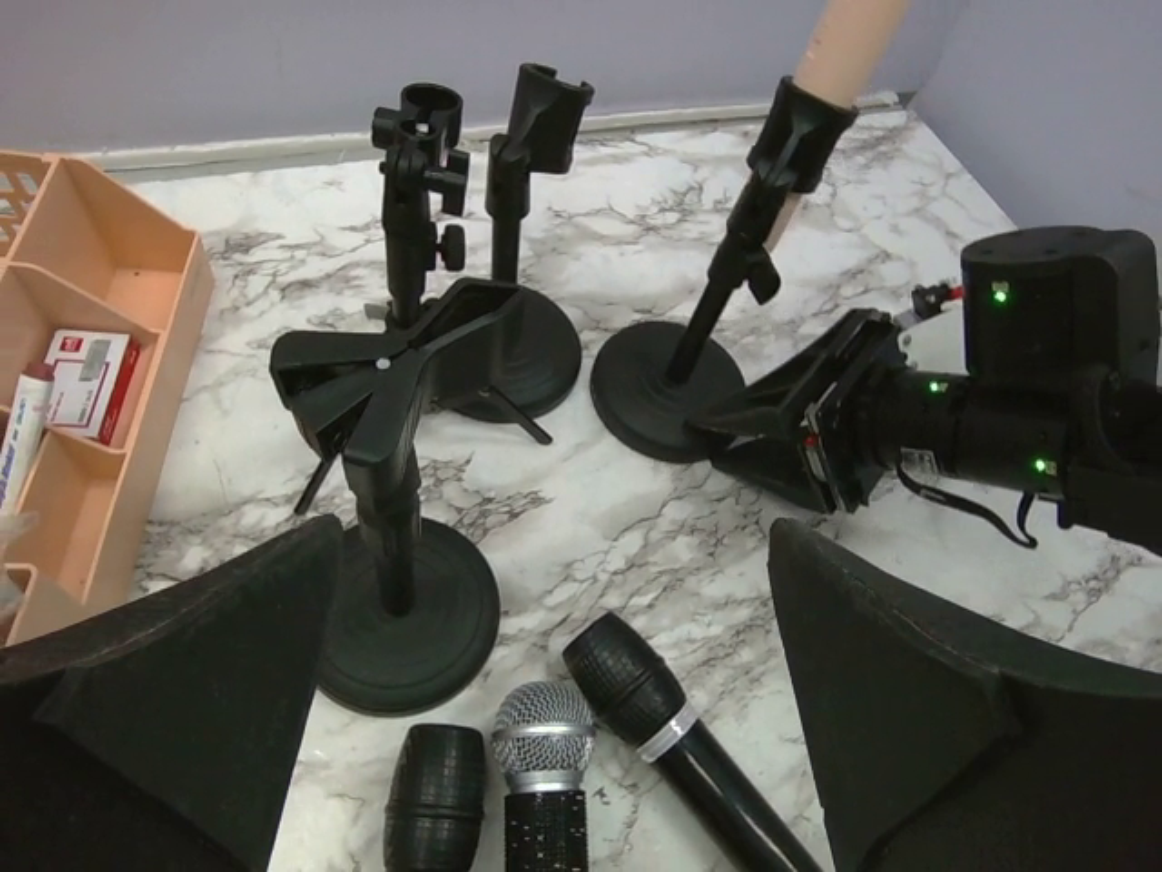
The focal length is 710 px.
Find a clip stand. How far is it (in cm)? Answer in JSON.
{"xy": [659, 371], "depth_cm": 49.1}
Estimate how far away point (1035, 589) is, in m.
0.483
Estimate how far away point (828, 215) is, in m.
0.650
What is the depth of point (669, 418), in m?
0.473
